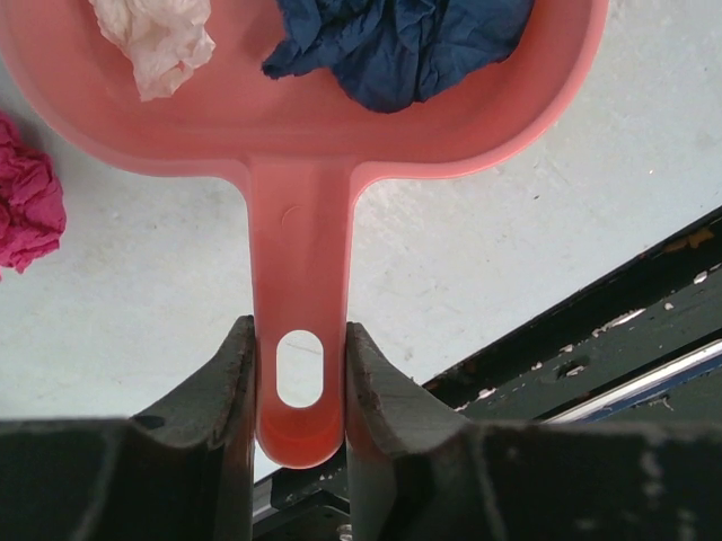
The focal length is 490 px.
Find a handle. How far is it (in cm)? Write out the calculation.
Location: (300, 196)
Edges: (300, 160), (300, 467)
Span in pixels = 467 − 160 = 307 px
Real span ≈ 8.2 cm
Depth = focal length × real span / span in pixels = 490 × 8.2 / 307 = 13.1 cm
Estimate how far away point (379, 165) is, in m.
0.12
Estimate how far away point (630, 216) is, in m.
0.20
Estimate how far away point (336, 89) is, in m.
0.14
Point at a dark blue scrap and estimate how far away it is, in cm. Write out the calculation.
Location: (401, 47)
Edges: (270, 56), (507, 56)
Span in pixels = 507 − 270 = 237 px
Real span ≈ 6.1 cm
Depth = focal length × real span / span in pixels = 490 × 6.1 / 237 = 12.6 cm
